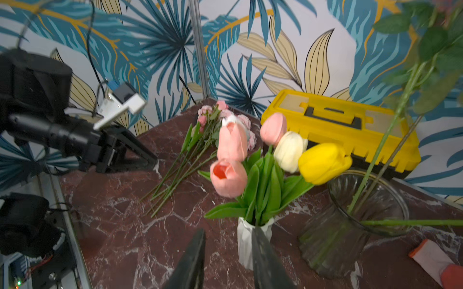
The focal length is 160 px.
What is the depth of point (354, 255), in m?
0.276
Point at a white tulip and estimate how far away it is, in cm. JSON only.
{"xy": [291, 147], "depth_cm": 18.7}
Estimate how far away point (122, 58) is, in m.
0.620
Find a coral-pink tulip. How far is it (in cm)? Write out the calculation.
Location: (274, 128)
Opposite edges: (264, 122), (282, 135)
Apparent span = sqrt((282 - 264)^2 + (135 - 122)^2) = 22 px
Real span ≈ 2.8 cm
Distance from the camera = focal length * real span / apparent span = 160 * 2.8 / 22 = 20.4 cm
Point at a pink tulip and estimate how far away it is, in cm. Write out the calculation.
Location: (229, 177)
Opposite edges: (228, 160), (228, 197)
Apparent span = 197 - 160 = 37 px
Real span ≈ 3.2 cm
Distance from the camera = focal length * real span / apparent span = 160 * 3.2 / 37 = 13.8 cm
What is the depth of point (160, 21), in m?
0.665
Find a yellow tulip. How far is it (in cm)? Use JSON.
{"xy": [323, 160], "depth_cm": 15.6}
